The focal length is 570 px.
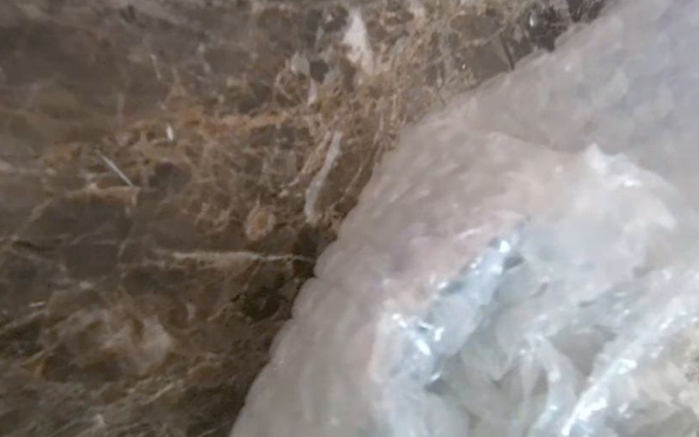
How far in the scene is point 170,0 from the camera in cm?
12.5

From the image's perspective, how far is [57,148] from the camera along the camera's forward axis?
0.370 feet

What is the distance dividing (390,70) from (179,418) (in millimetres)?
102

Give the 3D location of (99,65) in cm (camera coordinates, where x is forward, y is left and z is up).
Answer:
(11.7, 4.7, 2.7)

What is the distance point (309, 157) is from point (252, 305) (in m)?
0.038

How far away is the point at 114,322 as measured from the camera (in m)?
0.120

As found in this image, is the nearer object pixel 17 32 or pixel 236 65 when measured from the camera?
pixel 17 32

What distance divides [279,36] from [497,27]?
0.086 m

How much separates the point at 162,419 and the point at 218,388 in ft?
0.045

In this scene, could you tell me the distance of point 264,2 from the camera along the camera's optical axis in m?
0.139

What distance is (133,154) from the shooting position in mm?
122

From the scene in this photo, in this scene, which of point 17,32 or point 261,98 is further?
point 261,98

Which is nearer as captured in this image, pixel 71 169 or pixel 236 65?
pixel 71 169

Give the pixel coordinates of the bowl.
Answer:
(473,308)

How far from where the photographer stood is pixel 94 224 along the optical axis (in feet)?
0.385

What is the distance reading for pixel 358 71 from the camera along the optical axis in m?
0.158

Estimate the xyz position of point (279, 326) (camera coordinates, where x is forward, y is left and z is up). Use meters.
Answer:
(0.146, 0.017, -0.027)

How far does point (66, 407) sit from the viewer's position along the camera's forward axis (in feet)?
0.377
